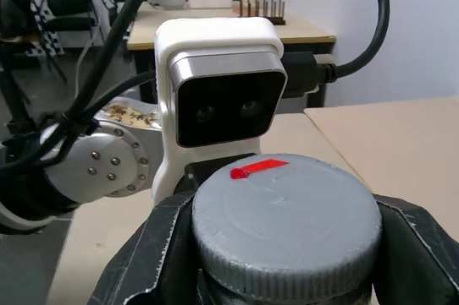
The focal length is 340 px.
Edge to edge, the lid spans 4 centimeters.
